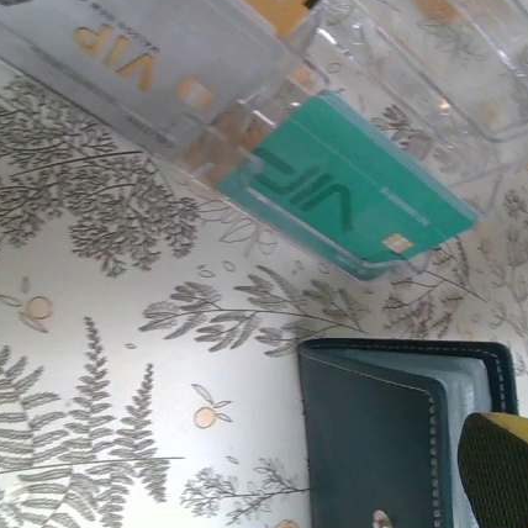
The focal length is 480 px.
**With a tolerance of 1.2 in, is the gripper pointed at the teal card at pixel (348,193)? Return a boolean.**
False

**Tell me the along-axis distance from the gripper's tips to the teal card at pixel (348,193). Report lengths in inches. Round it.**
4 in

**camera image wise should i go up or down to be aiming at the snap stud at pixel (381,524)**
Down

**Tell me how far into the scene the snap stud at pixel (381,524) sits, measured from the camera. Report lengths in inches. Round it.**
6 in

**Lateral shift needed to align the end effector with the snap stud at pixel (381,524) in inches? Round it.**
Right by 2 in

